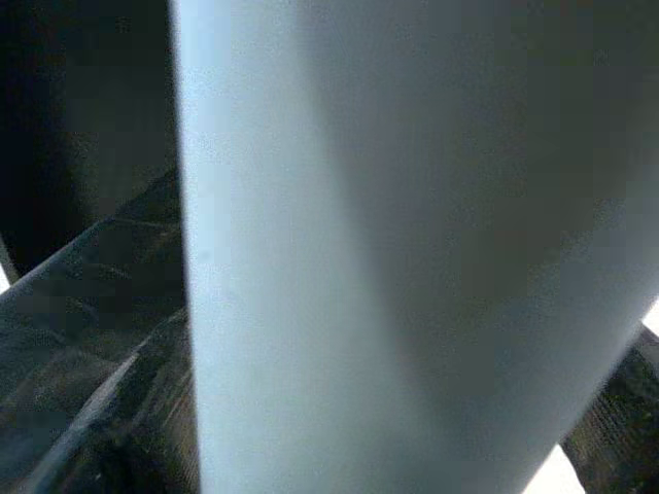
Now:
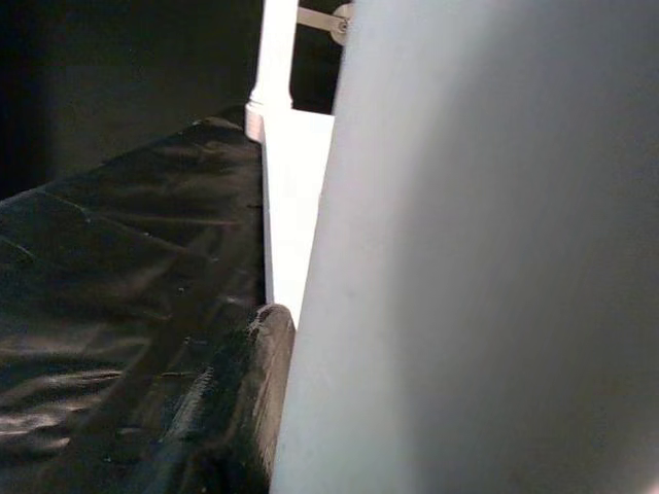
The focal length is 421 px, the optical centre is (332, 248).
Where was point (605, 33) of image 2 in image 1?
out of view
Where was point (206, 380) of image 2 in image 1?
on the gripper
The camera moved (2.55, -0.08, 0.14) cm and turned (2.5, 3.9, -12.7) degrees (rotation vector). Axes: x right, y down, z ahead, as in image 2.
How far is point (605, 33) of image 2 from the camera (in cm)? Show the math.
Same point in image 1: out of view, so can't triangulate
Depth by eye ≈ 5.0 cm
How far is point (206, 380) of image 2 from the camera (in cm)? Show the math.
Same point in image 1: it moves with the camera, so can't triangulate
Depth by eye ≈ 6.7 cm
